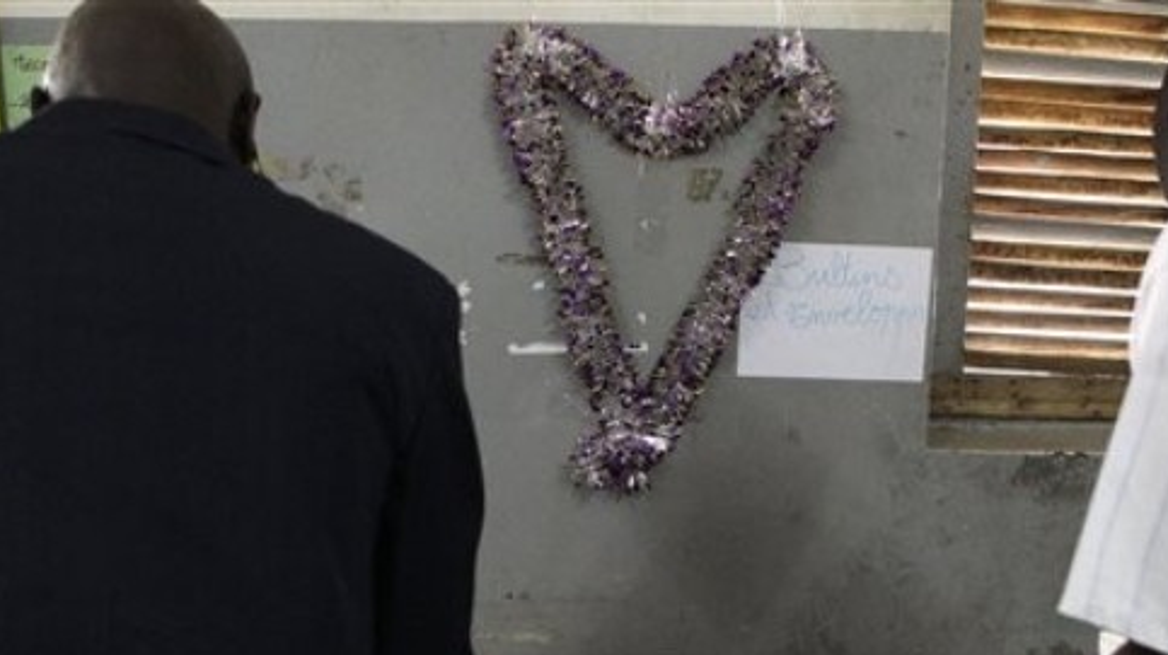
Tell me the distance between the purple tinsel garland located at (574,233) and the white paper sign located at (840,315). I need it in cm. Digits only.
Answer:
42.9
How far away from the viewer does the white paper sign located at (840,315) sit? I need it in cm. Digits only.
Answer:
297.3
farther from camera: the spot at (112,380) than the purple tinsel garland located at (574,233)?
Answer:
Nope
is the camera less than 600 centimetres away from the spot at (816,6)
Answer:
Yep
